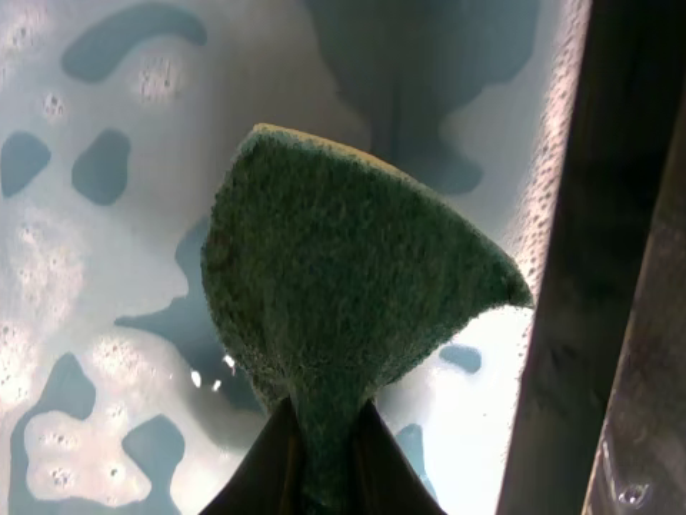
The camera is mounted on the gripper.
Camera distance of the point at (665,445)?
Answer:
I'd say 15.2 cm.
I want to know how far the point at (173,49) is from the camera.
Answer:
I'd say 11.9 cm.
how far away is the point at (566,46) from the camera in this shot
Answer:
I'd estimate 12.3 cm.
What depth does the camera see the point at (147,469) at?
Answer:
I'd say 14.3 cm.
